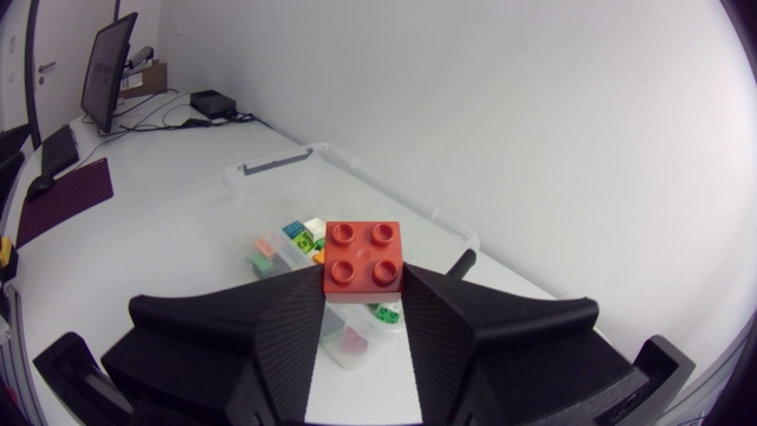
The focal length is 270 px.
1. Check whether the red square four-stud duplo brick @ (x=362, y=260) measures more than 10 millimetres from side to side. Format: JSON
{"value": true}
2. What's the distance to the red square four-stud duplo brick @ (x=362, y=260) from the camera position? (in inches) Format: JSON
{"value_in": 4.0}
